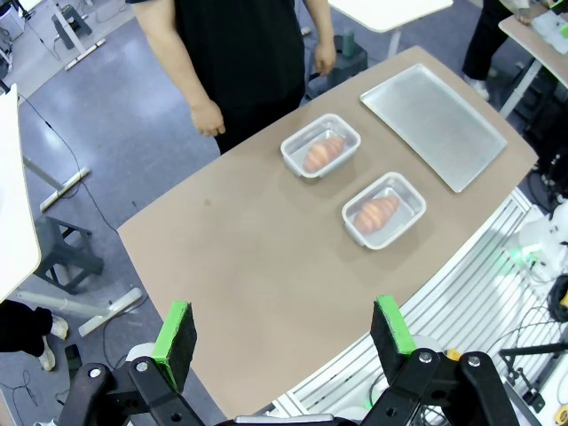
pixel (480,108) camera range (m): 0.90
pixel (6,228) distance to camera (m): 0.85
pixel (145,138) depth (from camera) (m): 2.02
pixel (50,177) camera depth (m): 1.71
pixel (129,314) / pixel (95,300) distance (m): 0.26
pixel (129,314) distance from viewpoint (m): 1.62
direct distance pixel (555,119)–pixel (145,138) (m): 3.07
